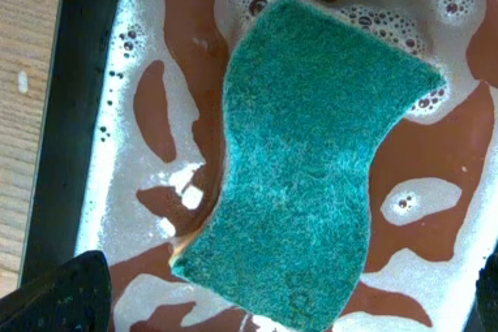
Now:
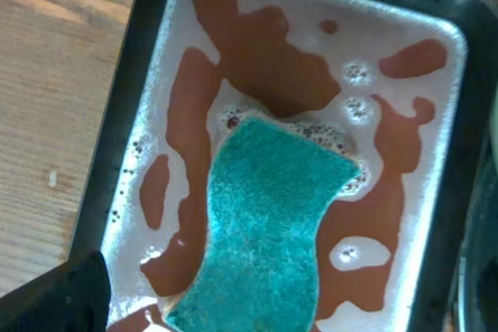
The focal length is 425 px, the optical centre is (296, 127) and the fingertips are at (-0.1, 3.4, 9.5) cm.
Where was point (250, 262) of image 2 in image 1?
[281, 203]
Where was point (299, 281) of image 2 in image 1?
[345, 226]
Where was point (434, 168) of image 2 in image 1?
out of view
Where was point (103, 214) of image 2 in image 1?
[87, 131]
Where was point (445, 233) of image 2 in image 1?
out of view
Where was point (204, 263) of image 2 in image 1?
[221, 199]
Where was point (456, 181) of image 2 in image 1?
out of view
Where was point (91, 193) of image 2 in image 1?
[61, 107]
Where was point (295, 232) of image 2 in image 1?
[343, 163]
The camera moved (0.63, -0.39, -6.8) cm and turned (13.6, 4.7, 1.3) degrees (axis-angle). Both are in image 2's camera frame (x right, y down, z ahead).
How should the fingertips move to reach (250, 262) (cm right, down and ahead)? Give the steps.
In image 1: (281, 203)
Lens distortion: small
Without the rotation = (281, 203) rotated by (-13.6, -4.7, -1.3) degrees = (246, 316)
Shift in y = 316 - 262 = 54 px
Pixels from centre = 316 - 127 = 189 px
Depth = (focal length · move down - pixels from centre · move ahead) / shift = (425 · (-0.39) - 189 · (-6.8)) / 54 = (-165.75 - (-1285.2)) / 54 = 1119.45 / 54 = 20.7 cm
Right of the camera = (x - centre x) · depth / focal length = (250 - 296) · 20.7 / 425 = -2.2 cm
Down from the camera = (y - centre y) · depth / focal length = (262 - 127) · 20.7 / 425 = 6.6 cm
From the fingertips = (right, down, depth) - fingertips = (-2.2, 6.6, 20.7) - (-0.1, 3.4, 9.5) = (-2.1, 3.2, 11.2) cm
Between the fingers? no
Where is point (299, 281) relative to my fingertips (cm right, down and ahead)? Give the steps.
In image 1: (345, 226)
Lens distortion: small
Without the rotation = (345, 226) rotated by (-13.6, -4.7, -1.3) degrees = (316, 339)
Shift in y = 339 - 281 = 58 px
Pixels from centre = 339 - 127 = 212 px
Depth = (focal length · move down - pixels from centre · move ahead) / shift = (425 · (-0.39) - 212 · (-6.8)) / 58 = (-165.75 - (-1441.6)) / 58 = 1275.85 / 58 = 22.0 cm
Right of the camera = (x - centre x) · depth / focal length = (299 - 296) · 22.0 / 425 = 0.2 cm
Down from the camera = (y - centre y) · depth / focal length = (281 - 127) · 22.0 / 425 = 8.0 cm
From the fingertips = (right, down, depth) - fingertips = (0.2, 8.0, 22.0) - (-0.1, 3.4, 9.5) = (0.3, 4.6, 12.5) cm
Between the fingers? no
